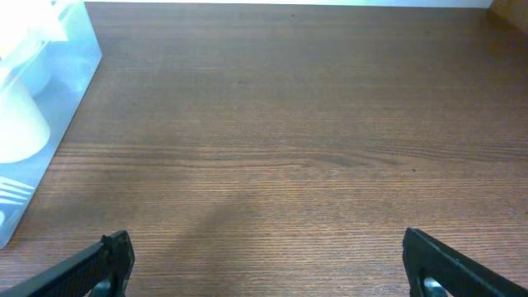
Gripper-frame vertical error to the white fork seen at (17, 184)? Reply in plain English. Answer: The up/down move of the end effector in its own frame that lines it up with the white fork seen at (17, 184) is 5.2cm down.
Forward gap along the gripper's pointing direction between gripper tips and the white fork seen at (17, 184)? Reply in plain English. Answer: In the gripper's forward direction, the gap from the tips to the white fork seen at (17, 184) measures 12.0cm.
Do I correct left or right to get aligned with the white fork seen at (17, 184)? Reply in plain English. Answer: Measured against the claw, the white fork seen at (17, 184) lies left.
